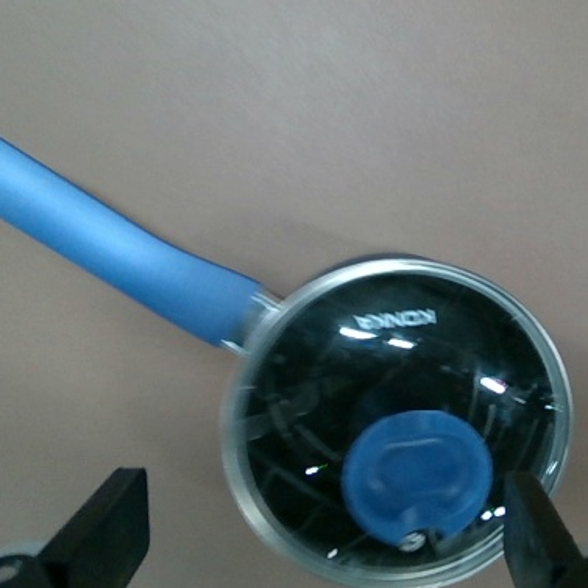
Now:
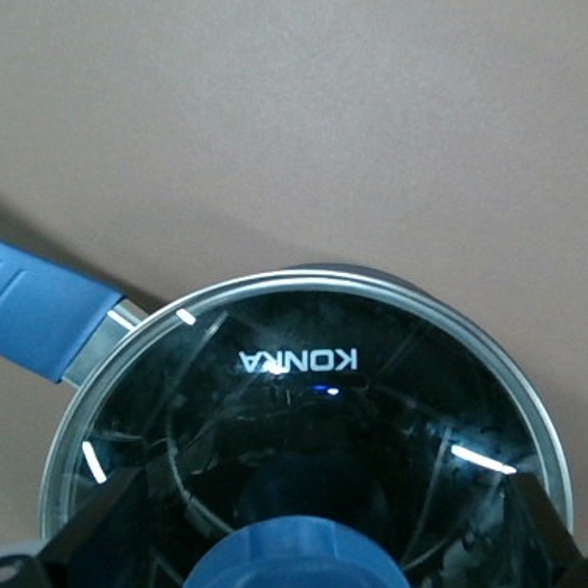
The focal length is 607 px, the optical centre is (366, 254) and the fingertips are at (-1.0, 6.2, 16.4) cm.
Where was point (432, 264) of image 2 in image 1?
[457, 249]
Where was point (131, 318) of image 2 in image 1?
[264, 298]
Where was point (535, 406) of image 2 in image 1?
[548, 344]
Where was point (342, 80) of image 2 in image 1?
[386, 117]
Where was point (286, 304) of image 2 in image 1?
[384, 283]
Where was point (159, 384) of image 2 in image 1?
[301, 341]
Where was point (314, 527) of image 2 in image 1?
[426, 411]
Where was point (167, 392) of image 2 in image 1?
[306, 345]
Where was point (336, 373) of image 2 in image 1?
[421, 326]
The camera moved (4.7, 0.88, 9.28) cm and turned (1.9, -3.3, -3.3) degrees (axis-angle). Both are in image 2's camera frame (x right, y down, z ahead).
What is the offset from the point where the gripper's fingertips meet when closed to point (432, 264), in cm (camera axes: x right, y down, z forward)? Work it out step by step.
Match in image 1: (457, 249)
Lens distortion: small
Without the rotation = (457, 249) rotated by (-1.9, 3.3, 3.3) degrees = (493, 275)
Shift in x = 493 - 432 = 61 px
Pixels from centre = 493 - 366 = 127 px
Depth = (focal length * move right - pixels from centre * move ahead) / shift = (607 * 4.7 - 127 * 9.28) / 61 = (2852.9 - 1178.56) / 61 = 1674.34 / 61 = 27.4 cm
Right of the camera = (x - centre x) * depth / focal length = (432 - 366) * 27.4 / 607 = 3.0 cm
Down from the camera = (y - centre y) * depth / focal length = (264 - 254) * 27.4 / 607 = 0.5 cm
From the fingertips = (right, down, depth) - fingertips = (3.0, 0.5, 27.4) - (-1.0, 6.2, 16.4) = (4.0, -5.7, 11.0) cm
Is that point where the fingertips would close? no
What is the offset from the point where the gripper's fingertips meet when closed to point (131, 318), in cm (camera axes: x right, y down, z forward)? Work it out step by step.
Match in image 1: (264, 298)
Lens distortion: small
Without the rotation = (264, 298) rotated by (-1.9, 3.3, 3.3) degrees = (296, 313)
Shift in x = 296 - 131 = 165 px
Pixels from centre = 296 - 366 = -70 px
Depth = (focal length * move right - pixels from centre * move ahead) / shift = (607 * 4.7 - (-70) * 9.28) / 165 = (2852.9 - (-649.6)) / 165 = 3502.5 / 165 = 21.2 cm
Right of the camera = (x - centre x) * depth / focal length = (131 - 366) * 21.2 / 607 = -8.2 cm
Down from the camera = (y - centre y) * depth / focal length = (318 - 254) * 21.2 / 607 = 2.2 cm
From the fingertips = (right, down, depth) - fingertips = (-8.2, 2.2, 21.2) - (-1.0, 6.2, 16.4) = (-7.2, -4.0, 4.8) cm
Is that point where the fingertips would close? no
